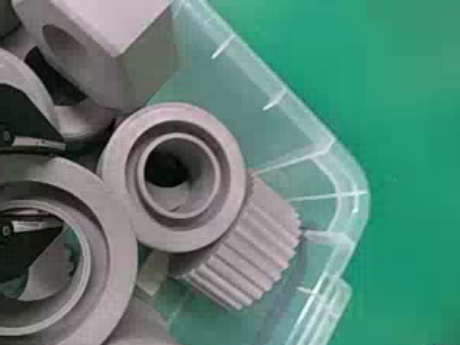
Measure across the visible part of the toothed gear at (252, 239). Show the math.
Actual span ≈ 9.2 cm
Endpoints: (204, 293), (286, 203)
Apparent span = √((286 − 204)² + (293 − 203)²) = 122 px
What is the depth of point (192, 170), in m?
0.264
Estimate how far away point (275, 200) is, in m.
0.258
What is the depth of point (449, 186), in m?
0.489
